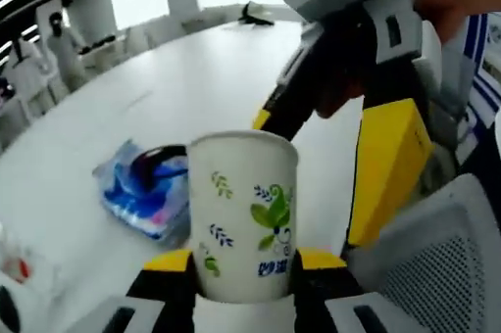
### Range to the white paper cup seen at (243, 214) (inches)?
3.4in

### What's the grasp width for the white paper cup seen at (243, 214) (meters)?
0.051m

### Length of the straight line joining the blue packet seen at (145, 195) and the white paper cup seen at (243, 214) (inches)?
8.2in

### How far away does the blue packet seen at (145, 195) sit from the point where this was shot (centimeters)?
24.7cm

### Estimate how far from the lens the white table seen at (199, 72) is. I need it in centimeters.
62.1cm

